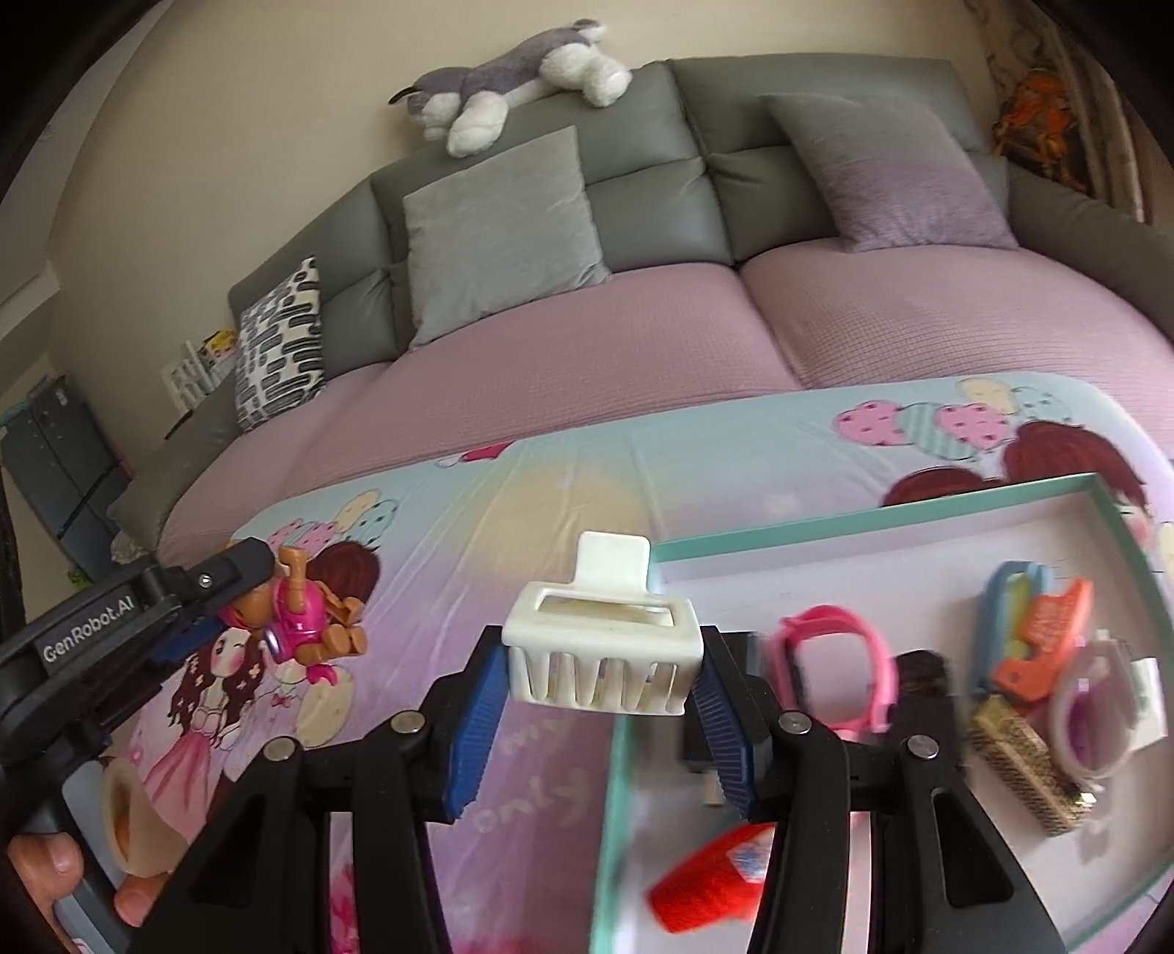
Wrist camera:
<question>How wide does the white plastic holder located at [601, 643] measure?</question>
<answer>49 mm wide.</answer>
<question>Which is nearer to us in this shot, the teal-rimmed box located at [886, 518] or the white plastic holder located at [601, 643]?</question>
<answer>The white plastic holder is the nearer one.</answer>
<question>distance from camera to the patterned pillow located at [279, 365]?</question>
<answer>I'd estimate 874 mm.</answer>
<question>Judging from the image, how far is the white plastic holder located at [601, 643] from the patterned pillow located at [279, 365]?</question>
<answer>approx 1172 mm</answer>
